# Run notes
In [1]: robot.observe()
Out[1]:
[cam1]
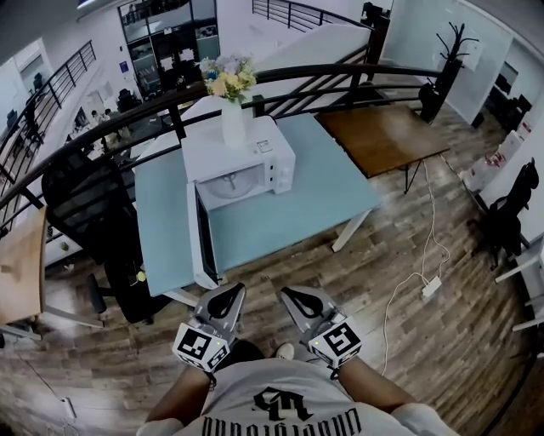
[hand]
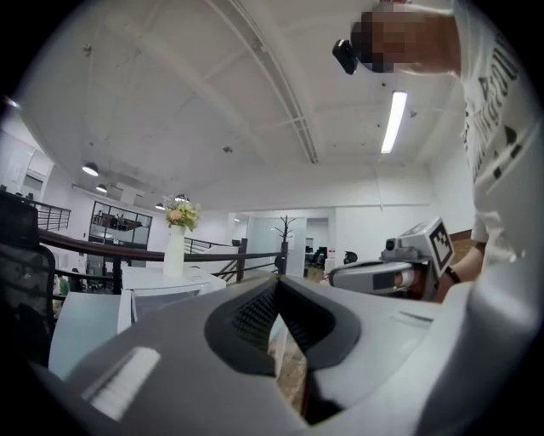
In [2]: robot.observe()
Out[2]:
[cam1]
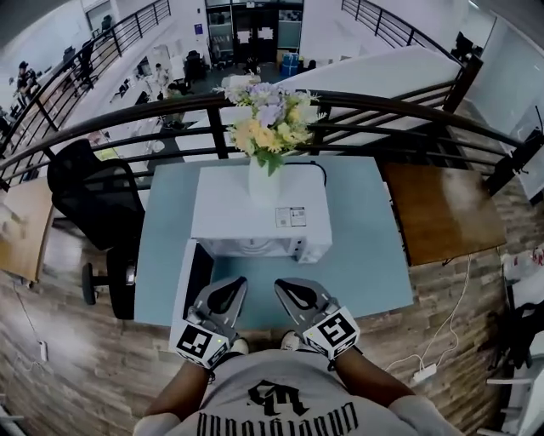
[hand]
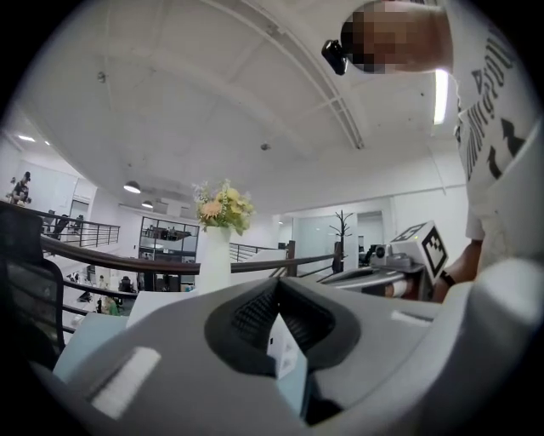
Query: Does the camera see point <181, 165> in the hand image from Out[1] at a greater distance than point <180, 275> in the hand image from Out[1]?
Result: yes
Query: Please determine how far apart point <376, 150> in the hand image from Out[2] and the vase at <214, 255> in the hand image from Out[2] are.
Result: Around 11.3 ft.
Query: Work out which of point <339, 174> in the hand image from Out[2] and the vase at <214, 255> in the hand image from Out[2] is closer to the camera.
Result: Closer: the vase at <214, 255> in the hand image from Out[2]
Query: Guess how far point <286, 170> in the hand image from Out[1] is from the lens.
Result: About 11.4 ft.
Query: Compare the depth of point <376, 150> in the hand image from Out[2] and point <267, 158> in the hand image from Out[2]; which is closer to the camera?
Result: The nearer one is point <376, 150> in the hand image from Out[2].
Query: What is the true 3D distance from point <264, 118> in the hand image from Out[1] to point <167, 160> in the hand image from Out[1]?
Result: Roughly 11.1 ft in a straight line.
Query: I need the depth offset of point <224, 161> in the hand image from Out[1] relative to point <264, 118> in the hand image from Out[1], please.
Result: My estimate is 4.8 ft.
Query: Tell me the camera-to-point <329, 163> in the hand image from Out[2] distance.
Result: Looks like 9.6 ft.
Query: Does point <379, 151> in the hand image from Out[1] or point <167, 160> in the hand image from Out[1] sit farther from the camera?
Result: Point <167, 160> in the hand image from Out[1] is deeper.
